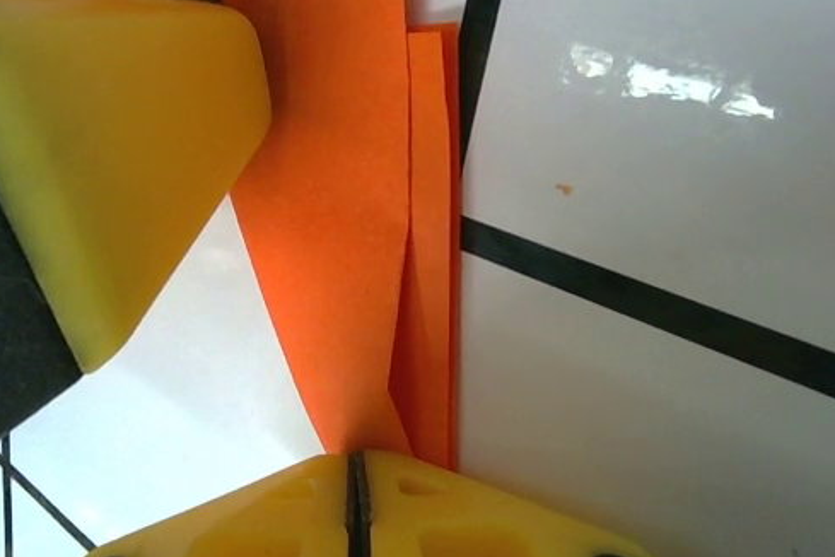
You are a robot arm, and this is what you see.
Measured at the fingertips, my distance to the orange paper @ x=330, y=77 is 0.055 meters.
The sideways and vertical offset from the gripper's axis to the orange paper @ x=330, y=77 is 0.004 meters to the left and 0.053 meters up.
